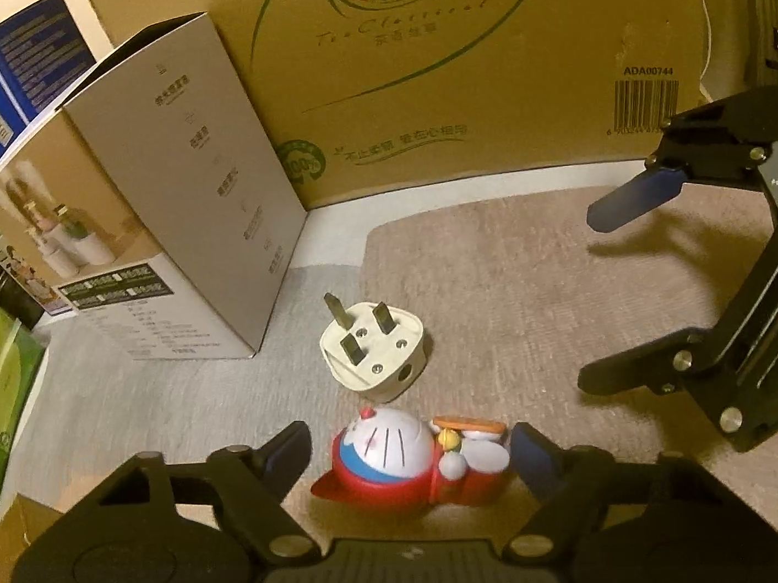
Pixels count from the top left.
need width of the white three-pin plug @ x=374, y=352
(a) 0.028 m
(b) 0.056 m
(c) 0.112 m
(b) 0.056 m
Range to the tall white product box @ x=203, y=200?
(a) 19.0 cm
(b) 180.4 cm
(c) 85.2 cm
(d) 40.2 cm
(a) 19.0 cm
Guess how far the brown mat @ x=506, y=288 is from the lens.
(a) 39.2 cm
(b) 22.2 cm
(b) 22.2 cm
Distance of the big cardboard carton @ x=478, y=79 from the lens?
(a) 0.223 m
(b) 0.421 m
(a) 0.223 m
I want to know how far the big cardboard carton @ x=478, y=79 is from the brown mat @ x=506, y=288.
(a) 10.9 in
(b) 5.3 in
(b) 5.3 in
